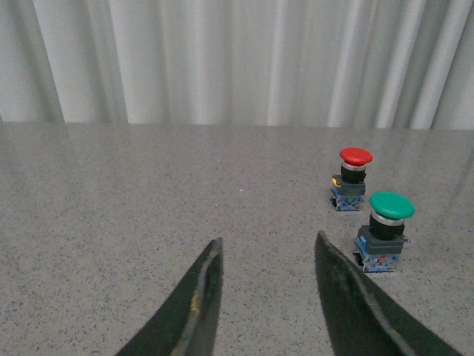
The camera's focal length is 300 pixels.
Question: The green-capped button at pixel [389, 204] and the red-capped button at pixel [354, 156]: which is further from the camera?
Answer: Between the green-capped button at pixel [389, 204] and the red-capped button at pixel [354, 156], the greater distance from the camera belongs to the red-capped button.

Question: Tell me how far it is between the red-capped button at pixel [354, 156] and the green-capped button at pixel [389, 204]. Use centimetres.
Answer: The green-capped button at pixel [389, 204] lies at a distance from the red-capped button at pixel [354, 156] of about 10.3 centimetres.

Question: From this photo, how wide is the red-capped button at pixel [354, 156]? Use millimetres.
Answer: A gripper closing on the red-capped button at pixel [354, 156] needs an opening of about 36 millimetres.

